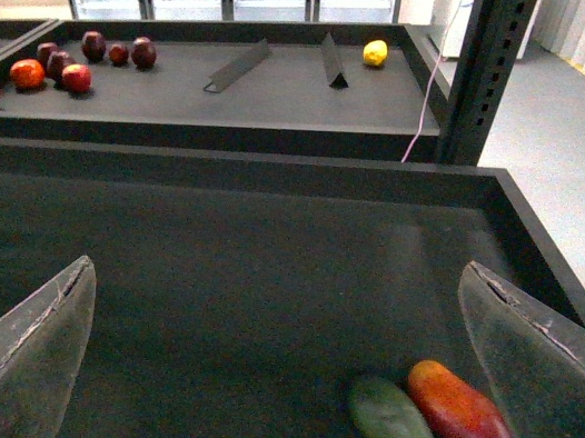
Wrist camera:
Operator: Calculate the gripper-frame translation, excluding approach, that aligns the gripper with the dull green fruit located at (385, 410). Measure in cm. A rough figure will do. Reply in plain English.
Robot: To face the dull green fruit located at (385, 410) head-on, the hand should translate 14 centimetres to the right and 36 centimetres down.
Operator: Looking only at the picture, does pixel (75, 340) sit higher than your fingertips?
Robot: No.
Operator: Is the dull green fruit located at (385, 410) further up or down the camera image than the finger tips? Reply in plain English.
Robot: The dull green fruit located at (385, 410) is further down in the camera image.
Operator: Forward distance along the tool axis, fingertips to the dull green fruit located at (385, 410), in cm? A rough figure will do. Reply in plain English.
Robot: The remaining forward travel before the fingers are even with the dull green fruit located at (385, 410) is 19 centimetres.
